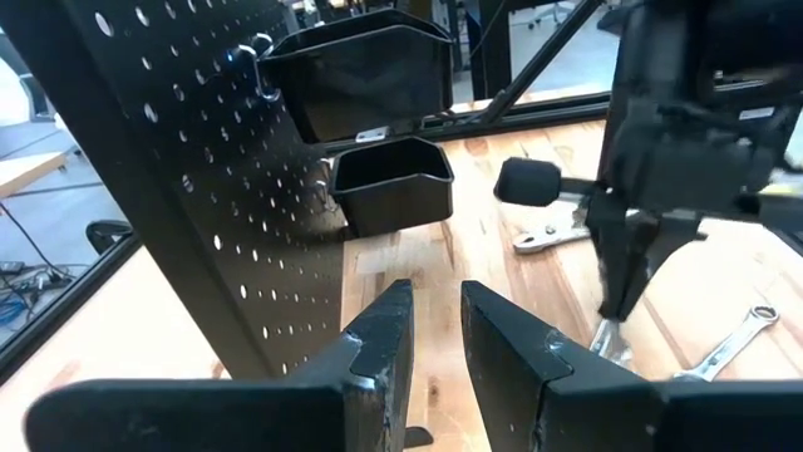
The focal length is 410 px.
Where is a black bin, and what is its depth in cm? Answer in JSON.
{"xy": [392, 163], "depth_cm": 42.3}
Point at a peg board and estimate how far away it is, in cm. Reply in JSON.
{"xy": [210, 171], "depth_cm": 16.4}
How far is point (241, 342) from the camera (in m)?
0.171
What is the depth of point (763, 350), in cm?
26.7
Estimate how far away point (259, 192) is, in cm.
21.4
